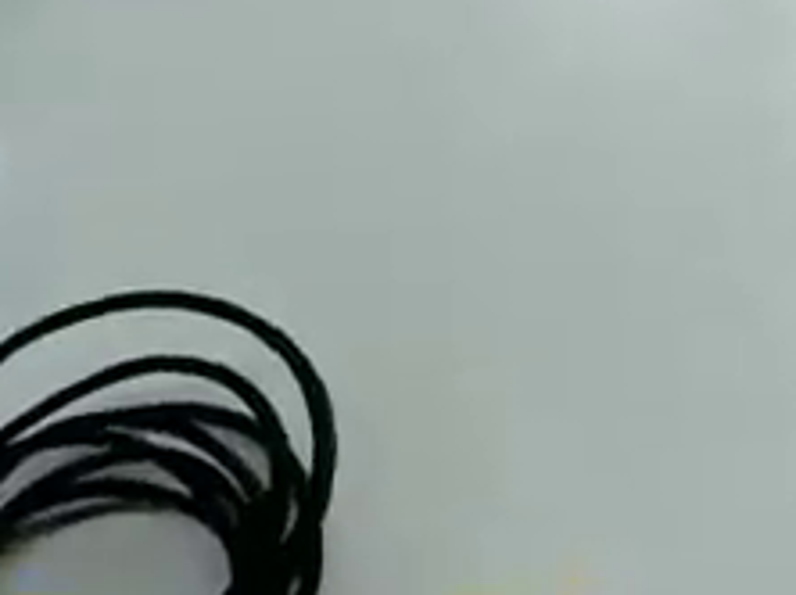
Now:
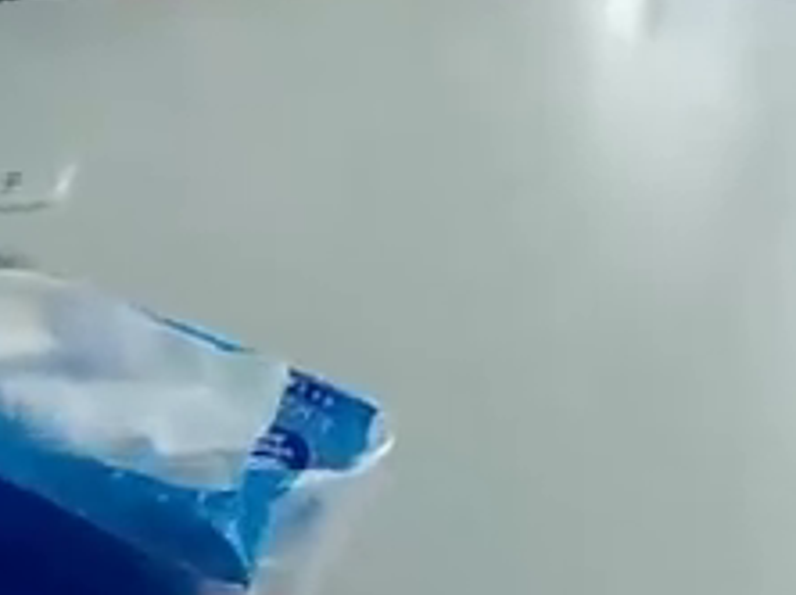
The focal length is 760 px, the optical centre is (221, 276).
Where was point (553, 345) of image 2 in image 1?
out of view
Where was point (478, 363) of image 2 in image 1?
[709, 322]
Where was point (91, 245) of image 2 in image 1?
[44, 259]
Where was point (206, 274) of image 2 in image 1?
[225, 264]
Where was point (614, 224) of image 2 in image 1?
[776, 37]
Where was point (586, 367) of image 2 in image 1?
out of view
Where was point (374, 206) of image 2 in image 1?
[443, 84]
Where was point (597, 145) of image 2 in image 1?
out of view
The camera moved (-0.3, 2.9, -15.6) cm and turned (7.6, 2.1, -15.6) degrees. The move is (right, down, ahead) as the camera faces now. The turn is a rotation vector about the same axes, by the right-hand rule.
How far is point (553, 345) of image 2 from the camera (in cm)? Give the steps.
Match in image 1: out of view, so can't triangulate
Depth by eye ≈ 33.2 cm
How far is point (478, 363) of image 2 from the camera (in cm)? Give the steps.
Match in image 1: (709, 322)
Lens distortion: too large to triangulate
Depth by eye ≈ 32.8 cm
